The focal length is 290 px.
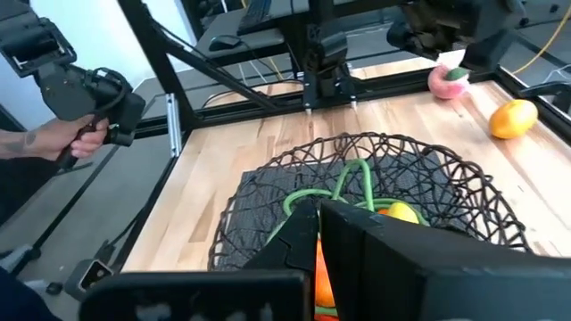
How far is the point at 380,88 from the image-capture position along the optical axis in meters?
0.69

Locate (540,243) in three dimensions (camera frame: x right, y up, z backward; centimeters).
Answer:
(30.6, -10.3, -35.1)

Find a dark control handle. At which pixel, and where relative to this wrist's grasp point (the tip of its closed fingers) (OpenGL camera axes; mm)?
(85, 106), offset (-299, 94, -290)

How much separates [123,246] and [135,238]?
2.1 cm

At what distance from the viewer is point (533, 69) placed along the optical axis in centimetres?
210.1

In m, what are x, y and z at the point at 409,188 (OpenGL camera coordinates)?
(0.163, -0.039, -0.395)

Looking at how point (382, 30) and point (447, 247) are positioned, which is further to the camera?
point (382, 30)

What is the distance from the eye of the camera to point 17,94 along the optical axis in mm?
2302

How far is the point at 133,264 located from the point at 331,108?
50.8 centimetres

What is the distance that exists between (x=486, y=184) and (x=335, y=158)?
0.19m

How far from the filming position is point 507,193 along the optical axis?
0.41 meters

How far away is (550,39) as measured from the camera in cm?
236.5

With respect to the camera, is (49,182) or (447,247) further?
(49,182)

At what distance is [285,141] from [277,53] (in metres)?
0.51

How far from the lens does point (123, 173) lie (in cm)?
220.5

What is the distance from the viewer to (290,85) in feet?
2.73

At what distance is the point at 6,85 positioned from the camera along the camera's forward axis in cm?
222.9

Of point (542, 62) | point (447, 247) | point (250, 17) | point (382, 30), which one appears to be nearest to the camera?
point (447, 247)
